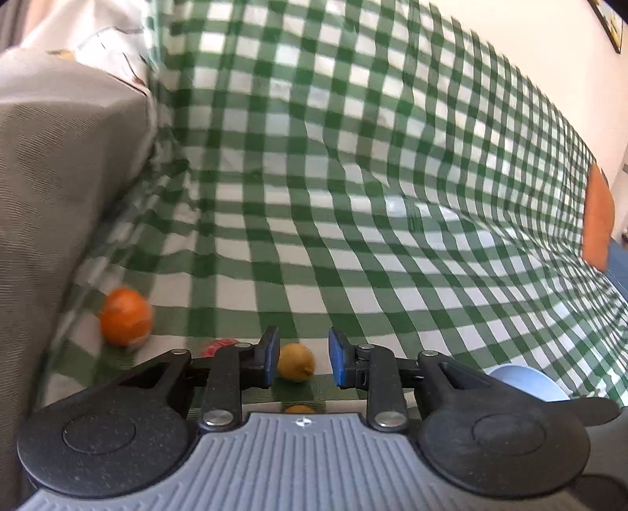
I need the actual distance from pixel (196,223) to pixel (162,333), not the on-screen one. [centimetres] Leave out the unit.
13.5

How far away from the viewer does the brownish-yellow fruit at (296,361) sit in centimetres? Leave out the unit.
17.7

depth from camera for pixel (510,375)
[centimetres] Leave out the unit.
20.9

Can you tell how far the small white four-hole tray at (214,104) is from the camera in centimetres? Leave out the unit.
Not found

